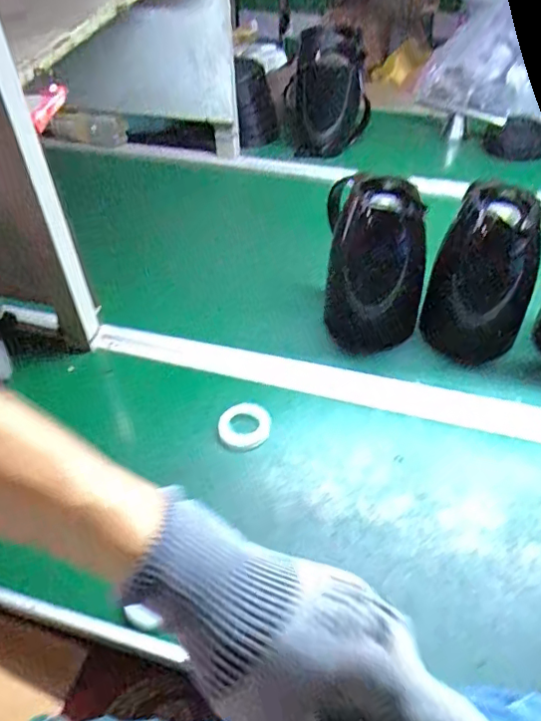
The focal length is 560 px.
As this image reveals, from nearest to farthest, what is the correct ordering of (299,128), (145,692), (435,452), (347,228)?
1. (145,692)
2. (435,452)
3. (347,228)
4. (299,128)

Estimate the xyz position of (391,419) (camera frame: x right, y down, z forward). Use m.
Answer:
(0.147, 0.072, 0.676)

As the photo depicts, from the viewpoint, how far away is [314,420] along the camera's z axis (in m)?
0.672

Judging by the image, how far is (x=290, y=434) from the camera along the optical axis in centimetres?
65.0

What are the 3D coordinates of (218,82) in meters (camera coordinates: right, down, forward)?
(-0.118, -0.632, 1.273)

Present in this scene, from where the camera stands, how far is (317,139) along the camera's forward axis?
1.148m

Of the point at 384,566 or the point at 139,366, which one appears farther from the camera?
the point at 139,366

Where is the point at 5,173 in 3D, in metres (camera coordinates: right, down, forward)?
(-0.290, -0.204, 0.612)

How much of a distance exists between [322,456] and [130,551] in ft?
1.348

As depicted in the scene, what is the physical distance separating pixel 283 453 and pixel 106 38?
29.67 inches

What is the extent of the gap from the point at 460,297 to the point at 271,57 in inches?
48.36

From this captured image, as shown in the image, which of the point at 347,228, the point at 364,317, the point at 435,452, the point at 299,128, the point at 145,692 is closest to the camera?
the point at 145,692

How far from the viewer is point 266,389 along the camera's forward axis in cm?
70.5

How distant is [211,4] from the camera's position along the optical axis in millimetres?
1116

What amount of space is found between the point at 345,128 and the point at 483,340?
2.097ft

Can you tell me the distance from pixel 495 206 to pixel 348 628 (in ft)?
1.886

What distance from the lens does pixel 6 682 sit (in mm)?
517

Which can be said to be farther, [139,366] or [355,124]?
[355,124]

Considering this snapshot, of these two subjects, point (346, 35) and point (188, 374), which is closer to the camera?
point (188, 374)

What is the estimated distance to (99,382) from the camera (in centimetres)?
72.8

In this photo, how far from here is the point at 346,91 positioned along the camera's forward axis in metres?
1.103

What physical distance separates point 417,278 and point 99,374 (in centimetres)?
43.8

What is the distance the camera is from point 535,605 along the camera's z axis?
1.669 ft
